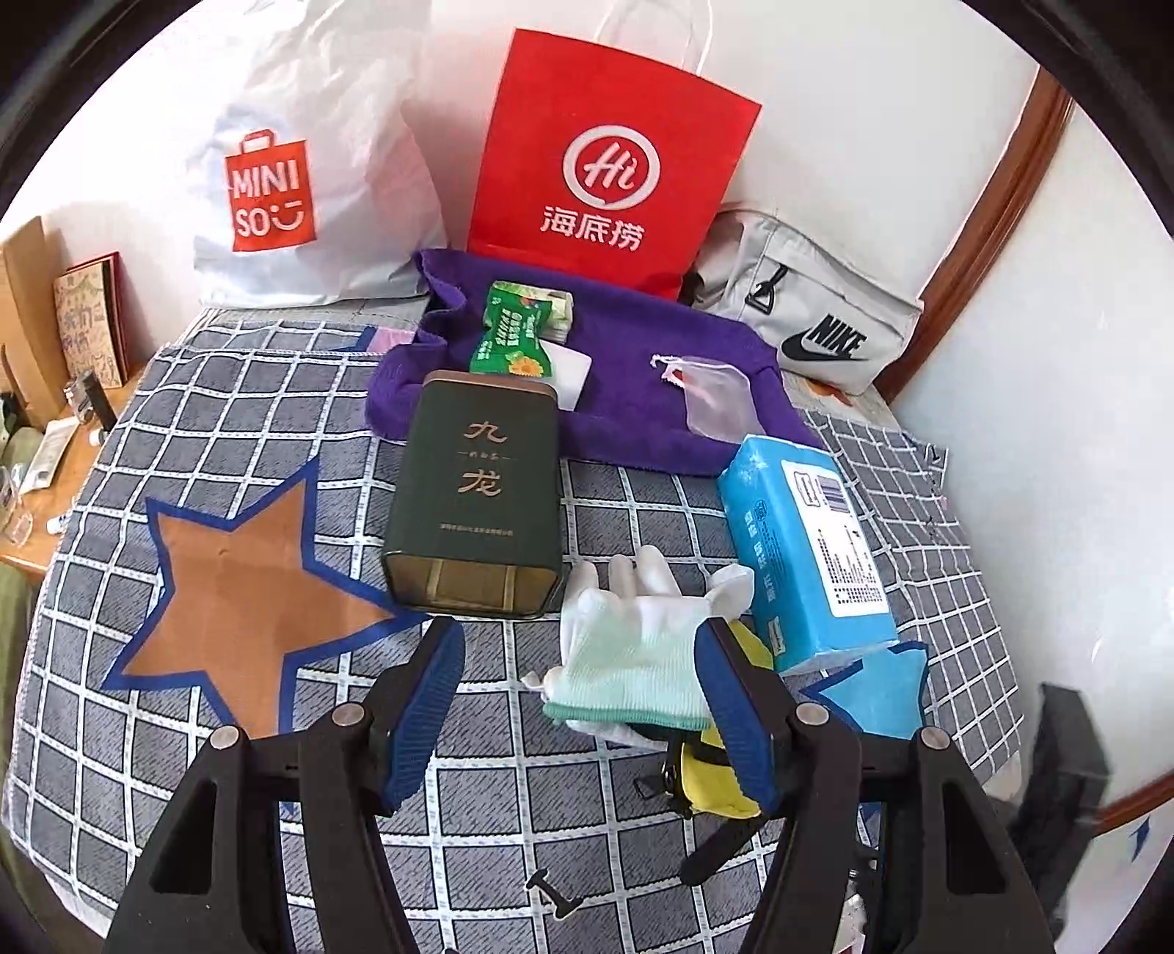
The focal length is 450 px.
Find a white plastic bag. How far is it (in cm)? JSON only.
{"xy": [309, 169], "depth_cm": 20.4}
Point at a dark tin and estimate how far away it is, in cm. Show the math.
Pixel: (478, 507)
Opposite edges: (396, 488), (560, 501)
Size in pixels = √((560 − 396)² + (501 − 488)²) = 165 px
Real size ≈ 7.5 cm
Depth = focal length × real size ÷ size in pixels = 450 × 7.5 ÷ 165 = 20.5 cm
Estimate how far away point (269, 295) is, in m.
0.30
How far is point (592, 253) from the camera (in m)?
0.39
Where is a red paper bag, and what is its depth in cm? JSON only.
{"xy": [610, 155], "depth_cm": 30.1}
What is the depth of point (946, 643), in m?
0.32
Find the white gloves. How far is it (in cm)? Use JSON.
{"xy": [639, 639], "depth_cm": 19.6}
